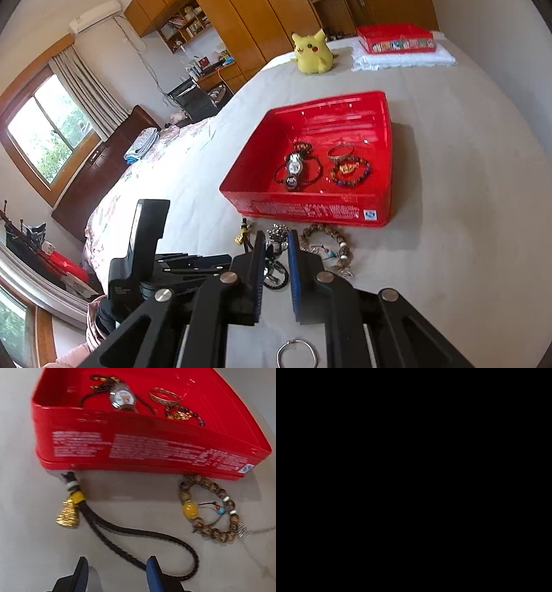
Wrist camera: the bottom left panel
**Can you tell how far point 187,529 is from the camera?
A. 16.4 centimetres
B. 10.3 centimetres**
A.

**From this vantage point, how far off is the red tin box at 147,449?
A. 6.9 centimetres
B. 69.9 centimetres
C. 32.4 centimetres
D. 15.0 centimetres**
D.

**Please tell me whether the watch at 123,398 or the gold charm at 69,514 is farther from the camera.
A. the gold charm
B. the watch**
B.

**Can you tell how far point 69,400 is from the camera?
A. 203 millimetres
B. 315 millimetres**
A.

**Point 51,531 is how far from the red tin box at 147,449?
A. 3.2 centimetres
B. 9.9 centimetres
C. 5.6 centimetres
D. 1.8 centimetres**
B.

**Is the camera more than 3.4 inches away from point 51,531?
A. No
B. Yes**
B.

